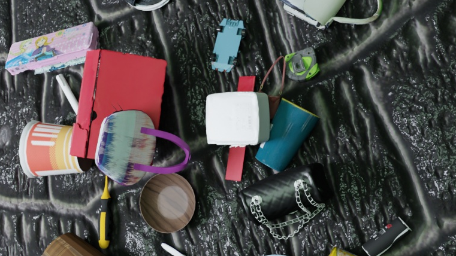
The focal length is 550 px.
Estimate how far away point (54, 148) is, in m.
1.113
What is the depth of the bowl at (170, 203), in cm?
109.7
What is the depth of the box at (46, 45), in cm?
126.2
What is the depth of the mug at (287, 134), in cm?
100.9
